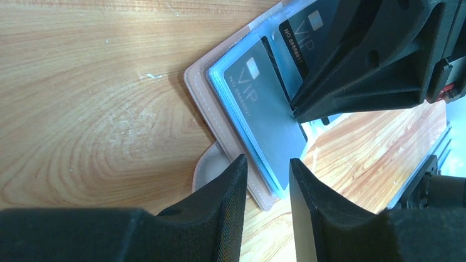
What distance along the pointing axis separates the jaws from the dark VIP credit card at column 305, row 28?
8.7 centimeters or so.

Should the TCP slide left or right to align with the dark VIP credit card at column 305, row 28?
I'd say right.

